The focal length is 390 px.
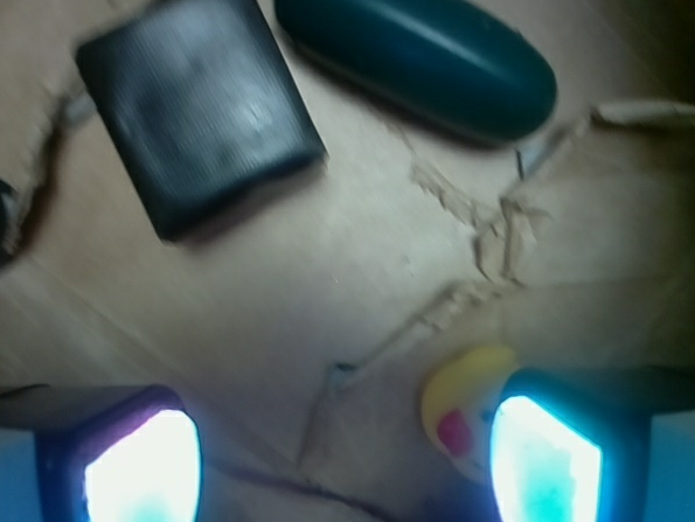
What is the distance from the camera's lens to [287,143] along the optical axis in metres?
0.082

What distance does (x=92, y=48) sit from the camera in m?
0.075

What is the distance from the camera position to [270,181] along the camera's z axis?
0.084 metres

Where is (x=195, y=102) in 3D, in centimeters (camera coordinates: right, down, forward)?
(-3.1, -3.3, 7.8)

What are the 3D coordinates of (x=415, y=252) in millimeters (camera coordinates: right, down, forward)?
(19, -2, 107)

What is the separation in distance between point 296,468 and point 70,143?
11.0cm

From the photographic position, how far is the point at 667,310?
0.106 m

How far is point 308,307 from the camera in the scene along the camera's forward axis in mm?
107

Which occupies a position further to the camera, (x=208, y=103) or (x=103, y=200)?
(x=103, y=200)

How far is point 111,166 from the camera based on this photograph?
0.099 metres

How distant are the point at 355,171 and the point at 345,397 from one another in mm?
63

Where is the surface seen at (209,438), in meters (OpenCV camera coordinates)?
(-0.040, 0.051, 0.106)

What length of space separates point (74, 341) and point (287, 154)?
3.18 inches

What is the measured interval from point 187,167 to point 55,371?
0.075 m

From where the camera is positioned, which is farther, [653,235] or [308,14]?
[653,235]

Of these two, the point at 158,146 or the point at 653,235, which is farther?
the point at 653,235

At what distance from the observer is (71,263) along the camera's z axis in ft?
0.327

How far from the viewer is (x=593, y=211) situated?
0.106 meters

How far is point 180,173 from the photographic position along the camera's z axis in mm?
79

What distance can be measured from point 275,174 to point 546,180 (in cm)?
7.2

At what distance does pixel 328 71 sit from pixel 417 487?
0.119 metres
